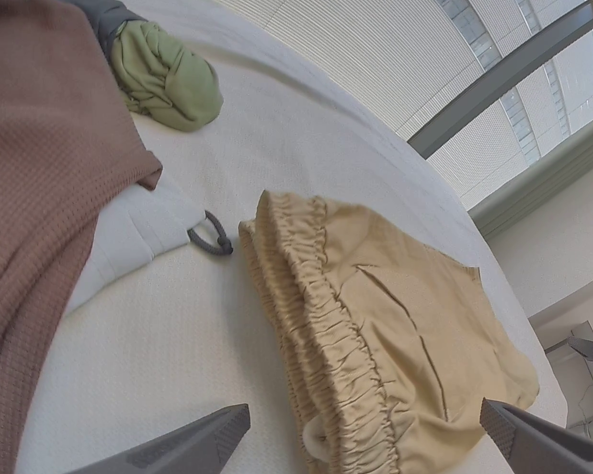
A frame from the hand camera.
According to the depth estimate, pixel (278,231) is 113 mm from the camera.
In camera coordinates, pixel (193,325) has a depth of 110 mm.
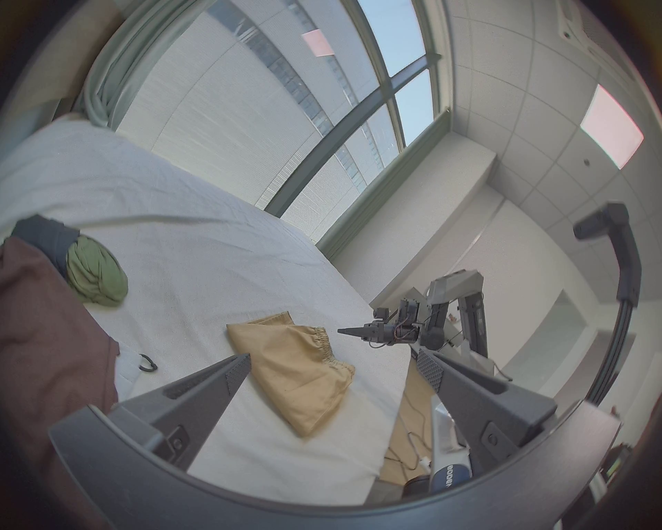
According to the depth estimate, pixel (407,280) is 2580 mm from the camera.
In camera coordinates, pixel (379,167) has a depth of 1993 mm.
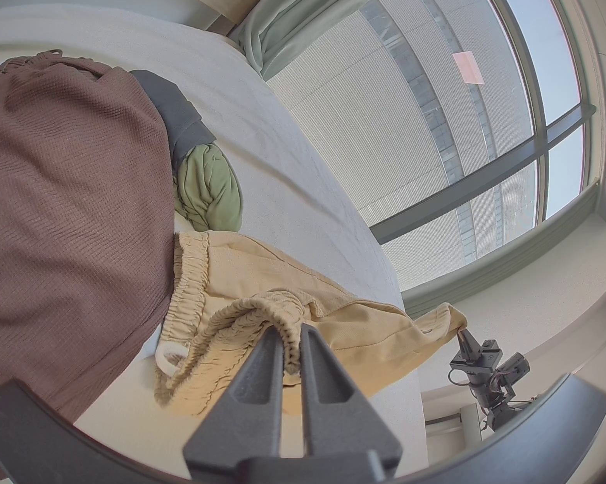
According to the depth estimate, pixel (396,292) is 1280 mm from the camera.
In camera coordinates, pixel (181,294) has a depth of 145 mm.
